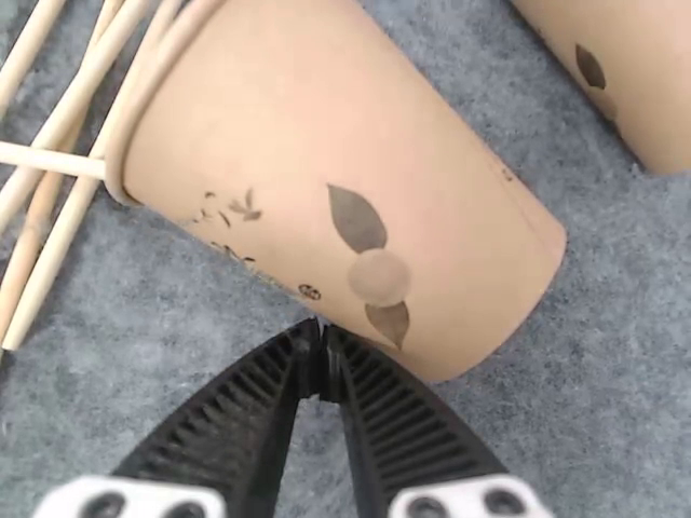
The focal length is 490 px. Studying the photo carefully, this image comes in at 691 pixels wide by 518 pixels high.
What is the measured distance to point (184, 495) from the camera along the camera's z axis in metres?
0.072

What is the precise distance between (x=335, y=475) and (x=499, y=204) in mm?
88

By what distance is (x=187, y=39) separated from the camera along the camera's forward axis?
93mm

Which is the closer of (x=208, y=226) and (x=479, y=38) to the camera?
(x=208, y=226)

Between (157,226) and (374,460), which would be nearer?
(374,460)

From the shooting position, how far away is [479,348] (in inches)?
4.64

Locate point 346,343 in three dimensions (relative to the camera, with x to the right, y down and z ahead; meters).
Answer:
(-0.003, 0.021, 0.122)

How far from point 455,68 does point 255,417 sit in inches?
5.38

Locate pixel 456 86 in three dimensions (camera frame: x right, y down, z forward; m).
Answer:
(0.035, -0.061, 0.171)

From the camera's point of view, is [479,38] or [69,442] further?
[479,38]

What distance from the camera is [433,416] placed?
0.312 ft

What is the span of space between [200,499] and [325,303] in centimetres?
5.6

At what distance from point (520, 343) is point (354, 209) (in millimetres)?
83

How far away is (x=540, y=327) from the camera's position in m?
0.158

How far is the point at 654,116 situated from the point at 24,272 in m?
0.183

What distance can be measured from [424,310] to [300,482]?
0.216 feet

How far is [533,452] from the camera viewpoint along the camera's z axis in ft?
0.490

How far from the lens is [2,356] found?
0.441 ft

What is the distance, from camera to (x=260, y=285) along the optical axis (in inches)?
5.85

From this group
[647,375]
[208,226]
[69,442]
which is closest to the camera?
[208,226]

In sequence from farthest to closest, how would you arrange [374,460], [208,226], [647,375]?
[647,375]
[208,226]
[374,460]

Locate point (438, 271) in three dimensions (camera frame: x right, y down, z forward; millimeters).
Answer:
(19, 3, 110)

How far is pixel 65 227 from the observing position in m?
0.138
